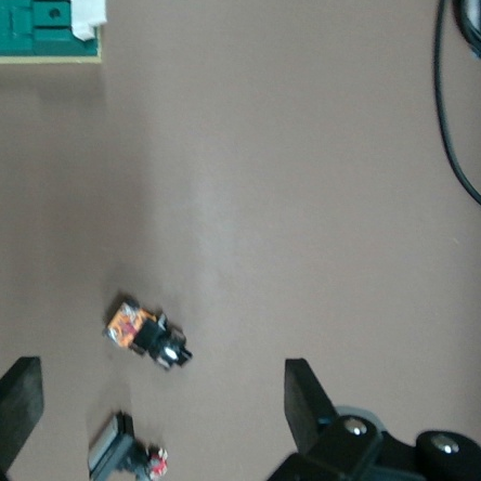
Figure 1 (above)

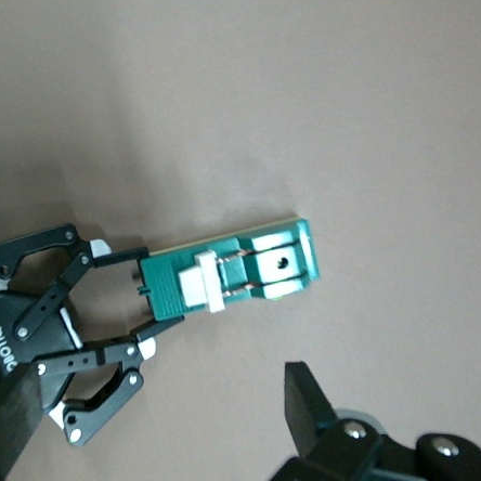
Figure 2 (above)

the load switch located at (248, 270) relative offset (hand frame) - right: 5.0 cm, up: 1.4 cm, forward: 11.8 cm
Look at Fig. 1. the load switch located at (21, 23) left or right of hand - left
